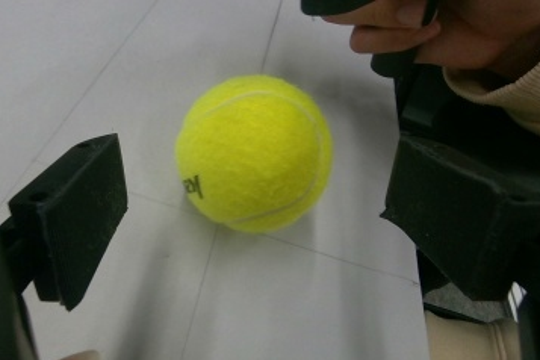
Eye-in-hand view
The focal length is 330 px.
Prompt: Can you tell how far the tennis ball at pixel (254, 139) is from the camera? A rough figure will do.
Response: I'd estimate 4 inches.

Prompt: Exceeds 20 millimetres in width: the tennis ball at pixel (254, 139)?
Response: Yes

